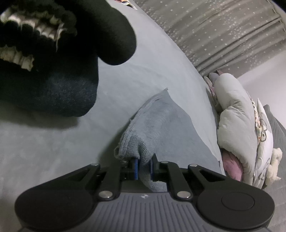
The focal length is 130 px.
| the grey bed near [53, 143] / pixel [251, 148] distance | 75.1 centimetres |
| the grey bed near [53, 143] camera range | 12.1 centimetres |
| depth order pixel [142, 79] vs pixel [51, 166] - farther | Pixel [142, 79] |
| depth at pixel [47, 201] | 4.3 centimetres |
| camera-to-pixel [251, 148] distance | 50.3 centimetres |
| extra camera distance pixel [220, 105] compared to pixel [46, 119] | 86.0 centimetres |
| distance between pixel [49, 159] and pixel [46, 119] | 4.6 centimetres |
